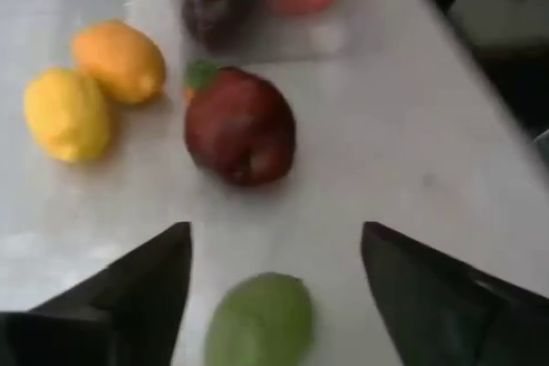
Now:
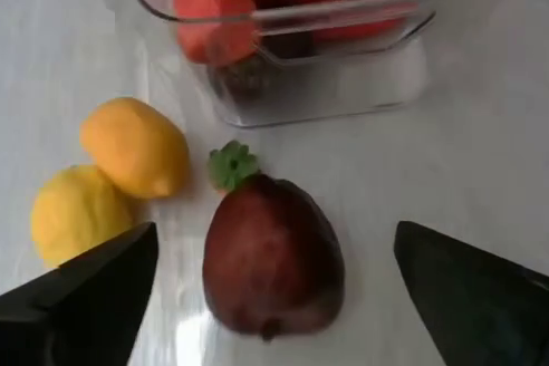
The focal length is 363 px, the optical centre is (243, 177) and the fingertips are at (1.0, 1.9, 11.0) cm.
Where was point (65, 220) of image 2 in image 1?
[63, 96]
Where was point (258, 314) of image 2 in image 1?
[234, 140]
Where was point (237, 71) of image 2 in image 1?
out of view
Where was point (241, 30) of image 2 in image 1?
out of view
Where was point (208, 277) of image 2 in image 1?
[191, 122]
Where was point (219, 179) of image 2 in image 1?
[192, 84]
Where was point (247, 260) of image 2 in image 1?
[225, 100]
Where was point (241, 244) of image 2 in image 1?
[221, 94]
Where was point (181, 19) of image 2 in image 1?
out of view
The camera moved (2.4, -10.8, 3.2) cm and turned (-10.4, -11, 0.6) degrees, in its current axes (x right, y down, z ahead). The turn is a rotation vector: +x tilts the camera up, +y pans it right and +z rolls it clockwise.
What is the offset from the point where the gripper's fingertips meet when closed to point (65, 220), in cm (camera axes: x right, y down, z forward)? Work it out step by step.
In image 1: (63, 96)
Lens distortion: small
Corrected for the turn = (63, 96) rotated by (10.4, 11, -0.6) degrees = (135, 33)
Shift in y = 33 − 220 = -187 px
Pixels from centre = 33 − 177 = -144 px
Depth = (focal length × move down − pixels from centre × move ahead) / shift = (363 × (-10.8) − (-144) × 3.2) / (-187) = (-3920.4 − (-460.8)) / (-187) = -3459.6 / (-187) = 18.5 cm
Right of the camera = (x − centre x) × depth / focal length = (65 − 243) × 18.5 / 363 = -9.1 cm
Down from the camera = (y − centre y) × depth / focal length = (220 − 177) × 18.5 / 363 = 2.2 cm
From the fingertips = (right, down, depth) − fingertips = (-9.1, 2.2, 18.5) − (1.0, 1.9, 11.0) = (-10.1, 0.3, 7.5) cm
If I closed now, would that point be between the fingertips? no
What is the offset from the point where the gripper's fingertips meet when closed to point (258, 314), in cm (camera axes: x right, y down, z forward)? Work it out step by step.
In image 1: (234, 140)
Lens distortion: small
Corrected for the turn = (234, 140) rotated by (10.4, 11, -0.6) degrees = (305, 70)
Shift in y = 70 − 314 = -244 px
Pixels from centre = 70 − 177 = -107 px
Depth = (focal length × move down − pixels from centre × move ahead) / shift = (363 × (-10.8) − (-107) × 3.2) / (-244) = (-3920.4 − (-342.4)) / (-244) = -3578 / (-244) = 14.7 cm
Right of the camera = (x − centre x) × depth / focal length = (258 − 243) × 14.7 / 363 = 0.6 cm
Down from the camera = (y − centre y) × depth / focal length = (314 − 177) × 14.7 / 363 = 5.5 cm
From the fingertips = (right, down, depth) − fingertips = (0.6, 5.5, 14.7) − (1.0, 1.9, 11.0) = (-0.4, 3.6, 3.7) cm
If I closed now, would that point be between the fingertips? no
